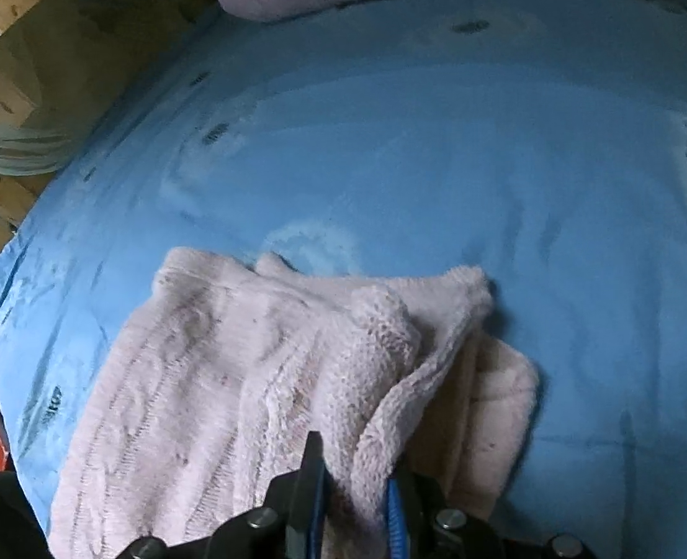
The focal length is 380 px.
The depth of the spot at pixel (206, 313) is 24.7 centimetres.
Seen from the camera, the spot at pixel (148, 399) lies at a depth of 20.5 centimetres.
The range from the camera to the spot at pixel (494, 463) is 14.3 centimetres.
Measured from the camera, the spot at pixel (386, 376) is 11.5 centimetres away.
